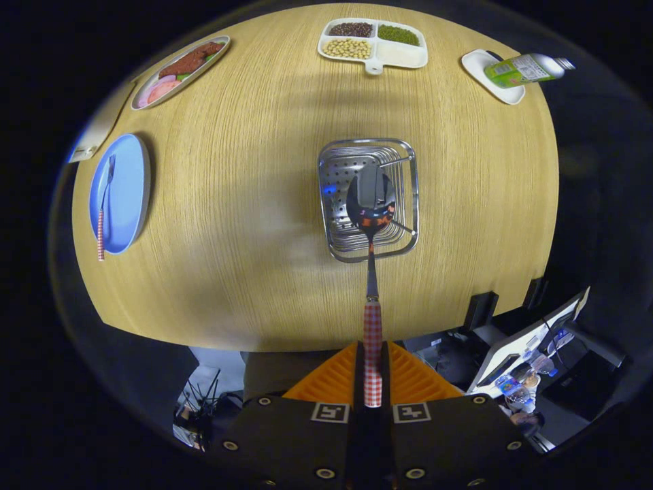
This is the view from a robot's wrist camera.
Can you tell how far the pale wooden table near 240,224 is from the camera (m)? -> Approx. 0.255m.
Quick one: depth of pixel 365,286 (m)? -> Approx. 0.284m.
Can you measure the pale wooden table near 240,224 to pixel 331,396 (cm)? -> Approx. 23.0cm.
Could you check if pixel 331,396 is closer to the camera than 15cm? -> Yes.
